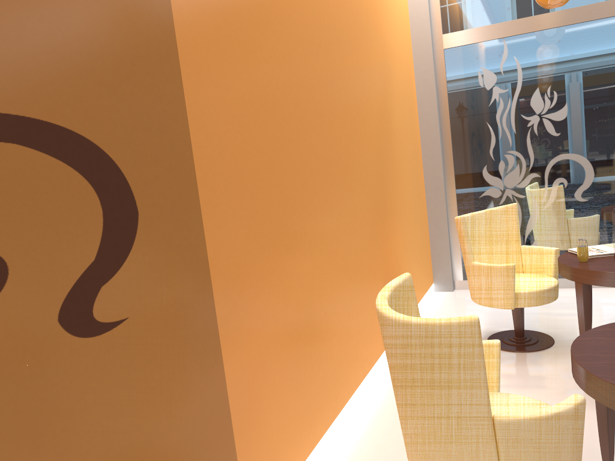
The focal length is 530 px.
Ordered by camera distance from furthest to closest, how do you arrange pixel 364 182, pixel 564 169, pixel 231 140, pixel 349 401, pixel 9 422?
pixel 564 169 > pixel 364 182 > pixel 349 401 > pixel 231 140 > pixel 9 422

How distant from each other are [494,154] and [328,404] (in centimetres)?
347

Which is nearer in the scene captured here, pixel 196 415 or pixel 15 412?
pixel 15 412

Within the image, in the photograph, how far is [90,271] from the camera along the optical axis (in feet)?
4.75

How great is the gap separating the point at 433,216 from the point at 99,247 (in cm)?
455

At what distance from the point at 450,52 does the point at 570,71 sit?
1.14 m

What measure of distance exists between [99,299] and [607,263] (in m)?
3.11

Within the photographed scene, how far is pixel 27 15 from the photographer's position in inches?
51.7

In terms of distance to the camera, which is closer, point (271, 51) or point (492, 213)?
point (271, 51)

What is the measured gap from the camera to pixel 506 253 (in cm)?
429

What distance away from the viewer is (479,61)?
5266mm

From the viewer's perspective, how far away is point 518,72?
16.9ft

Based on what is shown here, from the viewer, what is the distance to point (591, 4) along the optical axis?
15.8 ft

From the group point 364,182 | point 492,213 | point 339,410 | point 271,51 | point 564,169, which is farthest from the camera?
point 564,169

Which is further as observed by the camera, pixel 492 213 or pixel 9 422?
pixel 492 213

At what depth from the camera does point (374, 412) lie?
3211 mm

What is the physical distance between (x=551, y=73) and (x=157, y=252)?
4617mm

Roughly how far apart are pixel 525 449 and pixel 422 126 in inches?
167

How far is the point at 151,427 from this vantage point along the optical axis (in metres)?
1.63

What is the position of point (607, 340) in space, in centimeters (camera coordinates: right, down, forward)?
(122, 45, 216)

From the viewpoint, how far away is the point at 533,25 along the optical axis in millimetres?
5019

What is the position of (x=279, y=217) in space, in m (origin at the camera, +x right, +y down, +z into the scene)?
(-0.13, -0.06, 2.50)

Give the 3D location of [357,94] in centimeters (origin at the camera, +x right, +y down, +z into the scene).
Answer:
(35, -94, 369)
